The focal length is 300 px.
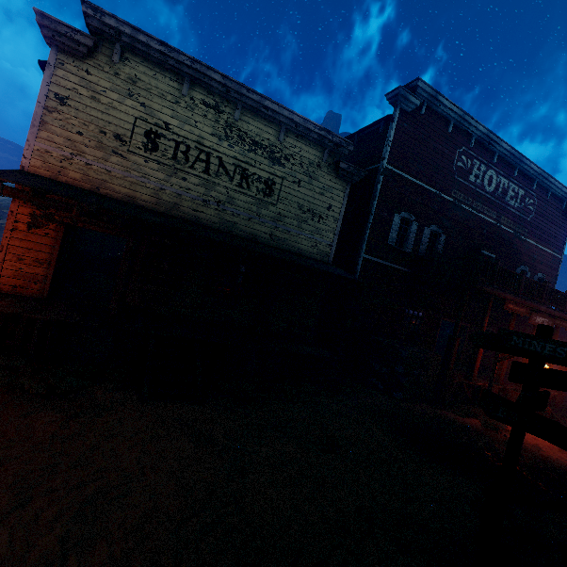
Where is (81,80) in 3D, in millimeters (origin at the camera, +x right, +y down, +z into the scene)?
(-5528, -5536, 8079)

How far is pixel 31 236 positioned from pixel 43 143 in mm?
2504

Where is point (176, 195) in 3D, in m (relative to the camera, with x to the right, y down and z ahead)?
(-3.38, -2.77, 9.42)

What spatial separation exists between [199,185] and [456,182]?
12567mm

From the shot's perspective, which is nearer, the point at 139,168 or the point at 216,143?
the point at 139,168

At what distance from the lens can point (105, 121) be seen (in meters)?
8.42

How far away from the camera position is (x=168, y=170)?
9.25 metres

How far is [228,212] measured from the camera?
10.2 metres

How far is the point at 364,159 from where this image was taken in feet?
46.5

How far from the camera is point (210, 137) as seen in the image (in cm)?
967

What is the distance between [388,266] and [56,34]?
13443 mm

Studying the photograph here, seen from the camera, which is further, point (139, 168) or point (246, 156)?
point (246, 156)

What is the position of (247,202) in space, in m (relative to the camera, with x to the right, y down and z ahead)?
(-1.27, -2.82, 10.43)

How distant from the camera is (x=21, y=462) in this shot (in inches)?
153

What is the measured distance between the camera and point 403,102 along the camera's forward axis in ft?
41.9

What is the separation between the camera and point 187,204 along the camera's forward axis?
9.61m

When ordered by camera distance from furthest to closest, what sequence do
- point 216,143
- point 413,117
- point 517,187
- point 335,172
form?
point 517,187, point 413,117, point 335,172, point 216,143

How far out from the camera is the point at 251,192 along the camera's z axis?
34.3ft

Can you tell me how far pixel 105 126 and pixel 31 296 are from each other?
5140 mm

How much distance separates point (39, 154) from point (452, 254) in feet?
55.6

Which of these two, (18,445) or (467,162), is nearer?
(18,445)

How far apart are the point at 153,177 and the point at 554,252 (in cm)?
2370

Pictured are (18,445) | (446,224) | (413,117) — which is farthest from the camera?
(446,224)
